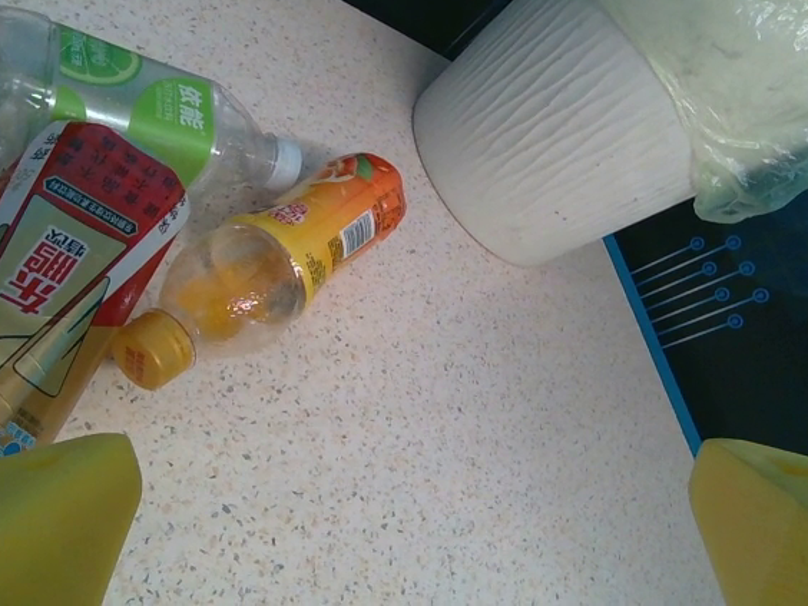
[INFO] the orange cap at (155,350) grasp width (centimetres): 3.1
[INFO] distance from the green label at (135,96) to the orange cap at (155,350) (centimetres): 12.0
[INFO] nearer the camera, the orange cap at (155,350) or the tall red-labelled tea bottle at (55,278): tall red-labelled tea bottle
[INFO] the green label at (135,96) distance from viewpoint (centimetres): 25.9
